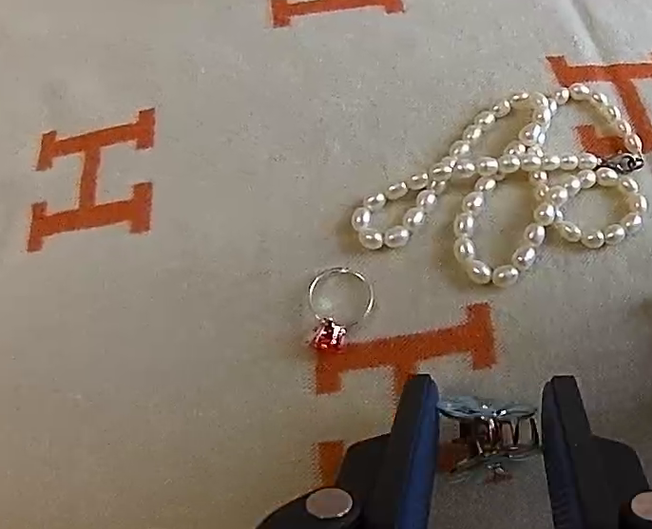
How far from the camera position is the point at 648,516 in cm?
6.7

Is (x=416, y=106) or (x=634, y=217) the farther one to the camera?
(x=416, y=106)

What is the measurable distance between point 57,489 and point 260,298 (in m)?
0.08

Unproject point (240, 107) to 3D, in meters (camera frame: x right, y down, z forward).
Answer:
(-0.028, -0.048, 0.179)

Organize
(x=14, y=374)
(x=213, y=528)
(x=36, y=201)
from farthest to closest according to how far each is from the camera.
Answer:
(x=36, y=201), (x=14, y=374), (x=213, y=528)

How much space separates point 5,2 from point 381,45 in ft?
0.61

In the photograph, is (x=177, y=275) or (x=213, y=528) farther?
(x=177, y=275)

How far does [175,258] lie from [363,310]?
56mm

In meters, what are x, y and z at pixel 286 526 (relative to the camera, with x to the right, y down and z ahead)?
(-0.007, 0.037, 0.078)

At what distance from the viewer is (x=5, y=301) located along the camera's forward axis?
0.17 meters

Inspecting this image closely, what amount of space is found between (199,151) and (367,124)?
5.2 centimetres

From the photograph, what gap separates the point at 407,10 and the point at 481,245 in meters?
0.09

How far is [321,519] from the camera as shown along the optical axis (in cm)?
7.9

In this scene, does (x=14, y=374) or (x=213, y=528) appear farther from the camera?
(x=14, y=374)

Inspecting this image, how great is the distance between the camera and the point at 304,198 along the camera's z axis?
0.16 meters

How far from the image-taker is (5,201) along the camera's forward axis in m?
0.18

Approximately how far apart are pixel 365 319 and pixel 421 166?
47mm

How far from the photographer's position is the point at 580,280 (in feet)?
0.47

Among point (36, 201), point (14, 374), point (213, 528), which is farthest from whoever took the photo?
point (36, 201)

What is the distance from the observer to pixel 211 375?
14.8cm

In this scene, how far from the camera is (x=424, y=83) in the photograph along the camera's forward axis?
0.572 feet

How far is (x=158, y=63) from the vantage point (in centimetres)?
19.2

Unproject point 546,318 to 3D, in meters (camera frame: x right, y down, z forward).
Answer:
(0.056, 0.014, 0.142)
